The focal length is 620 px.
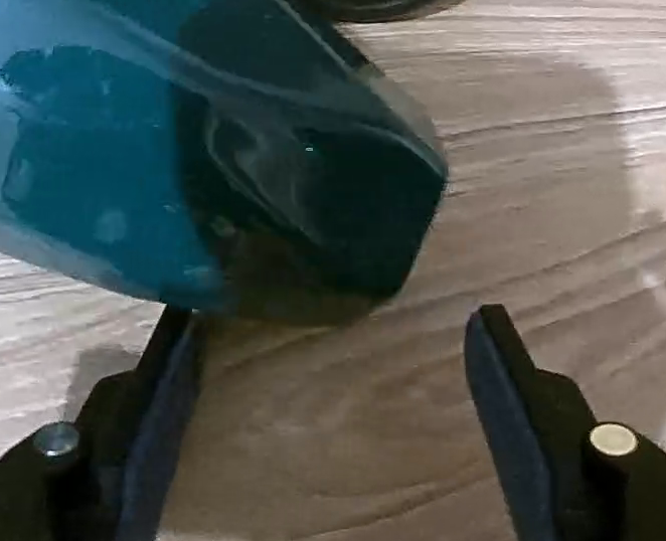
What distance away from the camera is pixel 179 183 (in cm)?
8.0

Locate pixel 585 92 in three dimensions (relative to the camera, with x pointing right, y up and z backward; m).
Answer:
(0.092, 0.062, -0.203)

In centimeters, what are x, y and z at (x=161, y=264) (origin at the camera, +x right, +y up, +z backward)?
(-2.5, 0.0, -8.8)

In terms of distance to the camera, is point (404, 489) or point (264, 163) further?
point (404, 489)

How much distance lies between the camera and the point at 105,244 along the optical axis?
0.084 m

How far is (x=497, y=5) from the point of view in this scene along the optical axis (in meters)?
0.206

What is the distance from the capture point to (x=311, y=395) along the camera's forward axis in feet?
0.449

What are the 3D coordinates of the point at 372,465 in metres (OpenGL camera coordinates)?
(0.009, -0.044, -0.135)

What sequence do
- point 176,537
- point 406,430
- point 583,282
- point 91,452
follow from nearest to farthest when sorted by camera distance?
point 91,452, point 176,537, point 406,430, point 583,282

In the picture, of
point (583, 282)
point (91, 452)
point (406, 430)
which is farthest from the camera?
point (583, 282)

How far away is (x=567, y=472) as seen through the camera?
69mm

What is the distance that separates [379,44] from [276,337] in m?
0.097

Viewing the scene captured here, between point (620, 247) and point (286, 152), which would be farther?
point (620, 247)

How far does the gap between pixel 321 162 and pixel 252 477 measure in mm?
74

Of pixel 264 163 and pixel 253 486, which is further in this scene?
pixel 253 486

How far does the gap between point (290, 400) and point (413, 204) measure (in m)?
0.058

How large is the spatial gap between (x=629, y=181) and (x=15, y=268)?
188 millimetres

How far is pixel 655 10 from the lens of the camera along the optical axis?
0.244 meters

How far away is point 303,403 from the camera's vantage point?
135mm

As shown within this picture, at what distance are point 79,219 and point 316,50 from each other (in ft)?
0.140

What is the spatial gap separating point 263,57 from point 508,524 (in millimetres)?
121

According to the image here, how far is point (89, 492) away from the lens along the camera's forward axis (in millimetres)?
74

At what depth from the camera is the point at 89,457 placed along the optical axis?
0.252 feet
